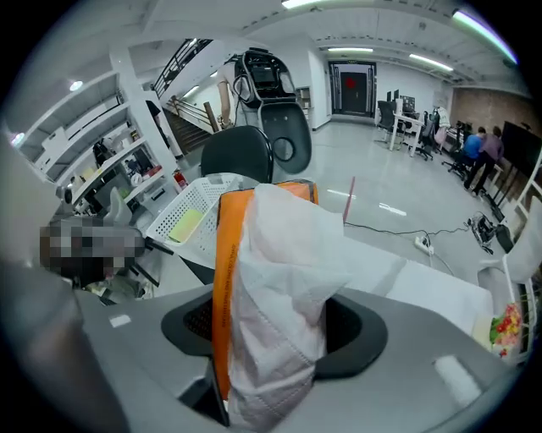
[INFO] estimated depth of the spot at x=320, y=178 (metres): 1.50
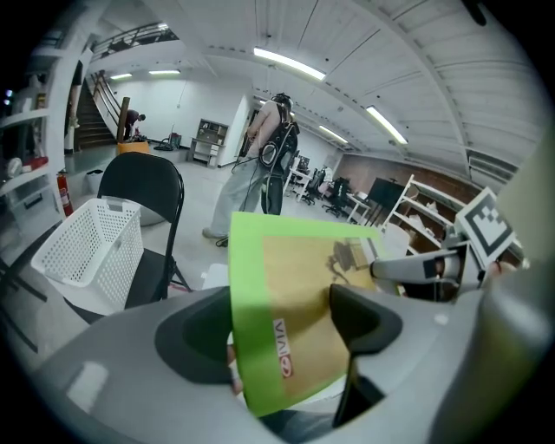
[INFO] estimated depth of the spot at x=290, y=193 (metres): 3.95
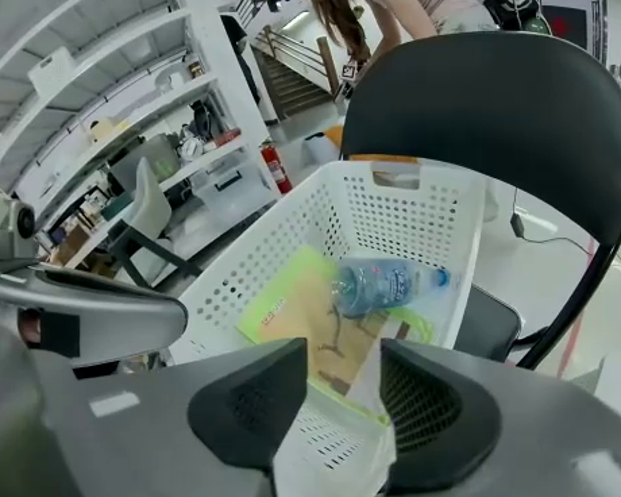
[INFO] estimated depth of the spot at x=531, y=227 (metres): 0.67
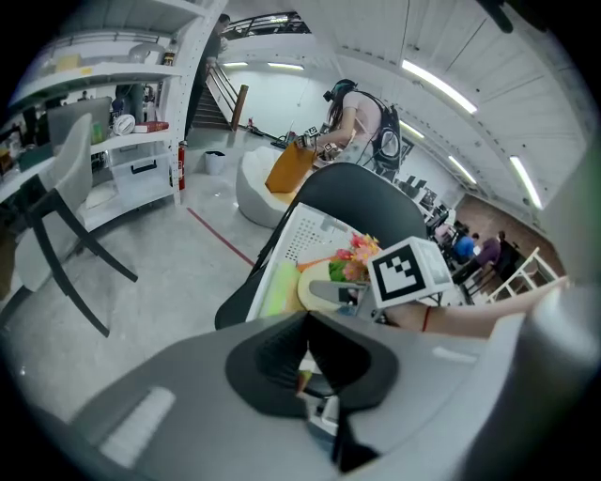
[INFO] estimated depth of the spot at x=316, y=225 (metres): 0.41
